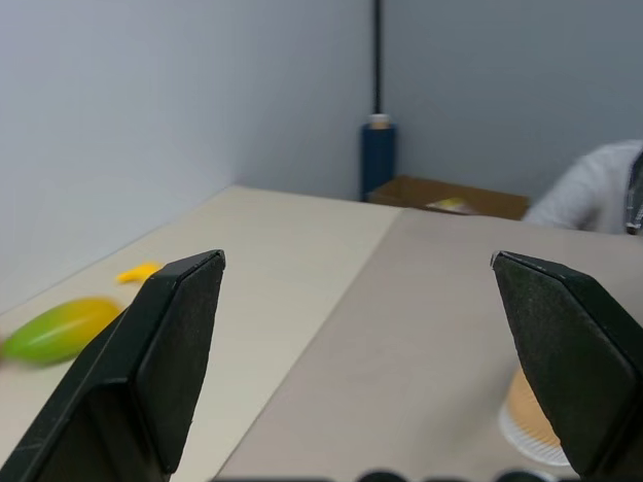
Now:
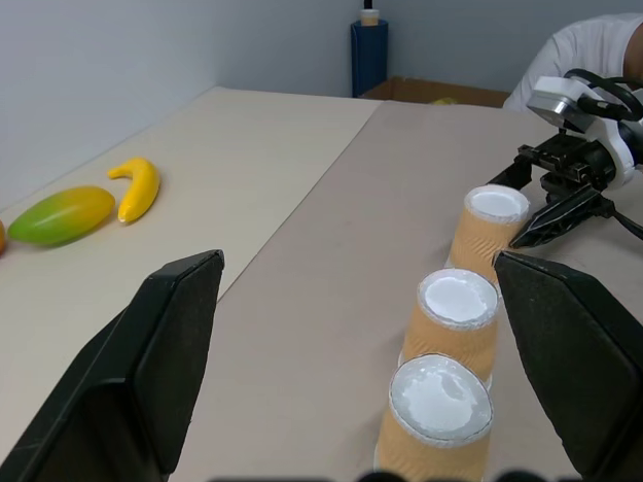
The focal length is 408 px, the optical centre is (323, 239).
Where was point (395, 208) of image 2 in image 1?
[431, 333]
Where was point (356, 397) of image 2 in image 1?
out of view
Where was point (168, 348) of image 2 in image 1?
on the gripper
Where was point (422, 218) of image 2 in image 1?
[463, 347]
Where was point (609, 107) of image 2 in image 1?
out of view
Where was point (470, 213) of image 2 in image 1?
hidden
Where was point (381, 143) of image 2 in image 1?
[406, 254]
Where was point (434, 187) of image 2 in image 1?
[471, 309]
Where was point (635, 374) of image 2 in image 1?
on the gripper
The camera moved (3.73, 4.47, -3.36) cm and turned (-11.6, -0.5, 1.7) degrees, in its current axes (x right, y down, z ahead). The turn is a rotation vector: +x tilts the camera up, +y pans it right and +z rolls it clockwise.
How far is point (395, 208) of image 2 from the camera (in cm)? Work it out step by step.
Match in image 1: (431, 333)
Lens distortion: small
Corrected for the turn = (431, 333) rotated by (11.6, 0.5, -1.7) degrees = (434, 246)
Shift in x = 434 - 395 = 39 px
Pixels from centre = 434 - 323 = 111 px
Depth = (focal length · move right - pixels from centre · move ahead) / shift = (408 · 3.73 - 111 · (-3.36)) / 39 = (1521.84 - (-372.96)) / 39 = 1894.8 / 39 = 48.6 cm
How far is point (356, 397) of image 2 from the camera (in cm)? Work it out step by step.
Match in image 1: out of view, so can't triangulate
Depth ≈ 29.8 cm
